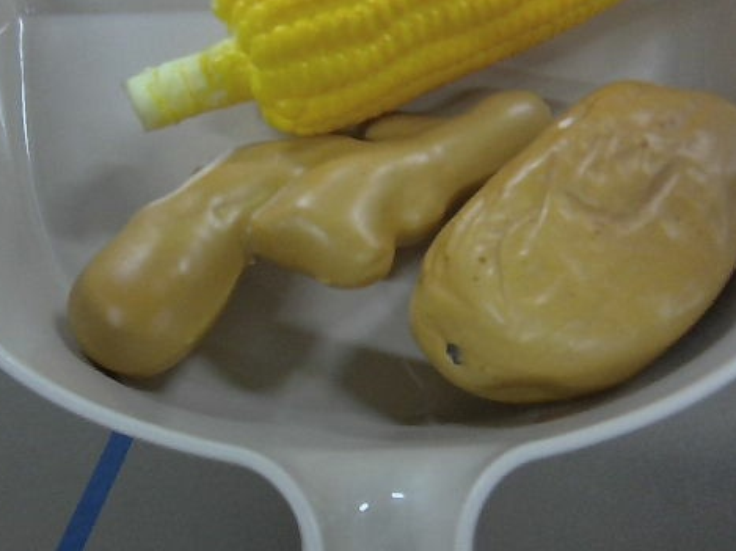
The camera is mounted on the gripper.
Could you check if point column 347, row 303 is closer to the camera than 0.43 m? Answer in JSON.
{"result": true}

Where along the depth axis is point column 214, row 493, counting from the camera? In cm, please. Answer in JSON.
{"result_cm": 29.8}

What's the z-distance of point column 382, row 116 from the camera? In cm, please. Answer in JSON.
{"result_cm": 18.3}

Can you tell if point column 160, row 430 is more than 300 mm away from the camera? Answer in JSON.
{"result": false}

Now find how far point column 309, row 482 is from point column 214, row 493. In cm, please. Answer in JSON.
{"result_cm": 18.4}

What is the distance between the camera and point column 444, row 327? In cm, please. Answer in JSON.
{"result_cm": 15.6}

